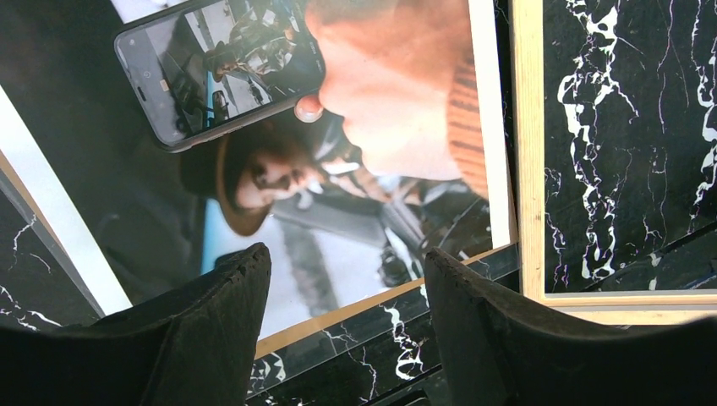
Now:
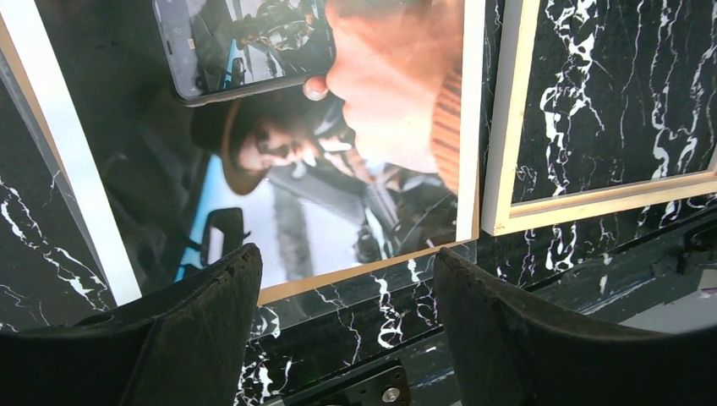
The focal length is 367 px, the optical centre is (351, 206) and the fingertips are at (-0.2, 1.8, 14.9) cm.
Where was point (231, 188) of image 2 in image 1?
[234, 230]
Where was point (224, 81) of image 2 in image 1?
[207, 119]
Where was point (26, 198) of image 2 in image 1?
out of view
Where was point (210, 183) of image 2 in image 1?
[212, 229]
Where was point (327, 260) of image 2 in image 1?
[351, 289]
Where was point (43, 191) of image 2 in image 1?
[6, 253]
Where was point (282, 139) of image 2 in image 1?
[281, 170]
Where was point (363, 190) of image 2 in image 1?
[379, 210]
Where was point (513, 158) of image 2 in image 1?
[533, 161]
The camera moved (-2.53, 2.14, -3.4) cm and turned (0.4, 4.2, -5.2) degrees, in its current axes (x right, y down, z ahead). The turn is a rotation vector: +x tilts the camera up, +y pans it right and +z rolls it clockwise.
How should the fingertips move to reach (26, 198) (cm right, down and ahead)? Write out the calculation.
Match in image 1: out of view, so can't triangulate
Depth by eye: about 23.1 cm
Right of the camera: about -20.8 cm
Down from the camera: about -0.5 cm
From the fingertips = (right, down, depth) - fingertips = (-20.8, -0.5, 23.1) - (-0.2, 1.8, 14.9) = (-20.6, -2.3, 8.2) cm
Would closing now pinch that exact spot? no
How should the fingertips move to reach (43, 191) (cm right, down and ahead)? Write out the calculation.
Match in image 1: (6, 253)
Lens distortion: small
Without the rotation = (6, 253) rotated by (-0.4, -4.2, 5.2) degrees = (-52, 224)
Parallax in x = -52 - 43 = -95 px
Pixels from centre = -52 - 351 = -403 px
Depth = (focal length * move right - pixels from centre * move ahead) / parallax = (367 * (-2.53) - (-403) * (-3.4)) / (-95) = (-928.51 - 1370.2) / (-95) = -2298.71 / (-95) = 24.2 cm
Right of the camera: about -20.7 cm
Down from the camera: about -1.0 cm
From the fingertips = (right, down, depth) - fingertips = (-20.7, -1.0, 24.2) - (-0.2, 1.8, 14.9) = (-20.5, -2.8, 9.3) cm
Would closing now pinch that exact spot? no
